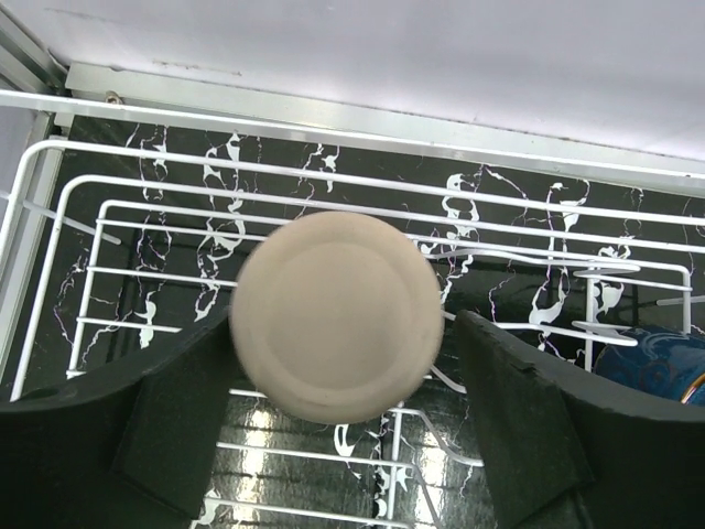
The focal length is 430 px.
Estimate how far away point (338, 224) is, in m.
0.123
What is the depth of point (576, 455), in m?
0.075
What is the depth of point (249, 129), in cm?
18.5
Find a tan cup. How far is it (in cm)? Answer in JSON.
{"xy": [336, 317], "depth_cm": 11.7}
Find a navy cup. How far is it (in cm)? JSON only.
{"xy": [661, 364], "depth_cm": 20.6}
